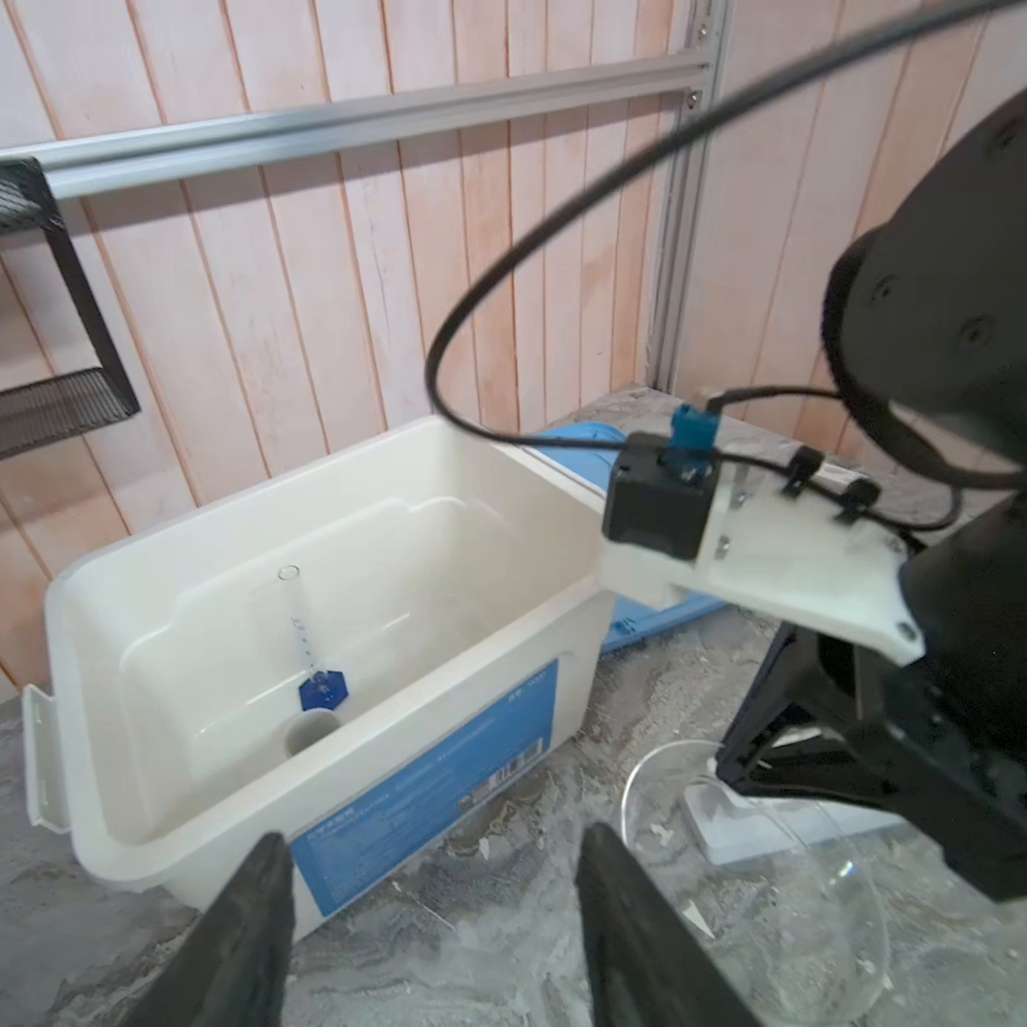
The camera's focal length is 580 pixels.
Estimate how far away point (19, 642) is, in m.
0.518
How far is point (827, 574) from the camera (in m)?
0.167
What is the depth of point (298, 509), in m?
0.452
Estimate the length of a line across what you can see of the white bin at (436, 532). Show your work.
Actual span ≈ 25.9 cm
Opposite edges: (247, 490), (400, 861)
Apparent span = √((400 - 247)² + (861 - 490)²) = 401 px
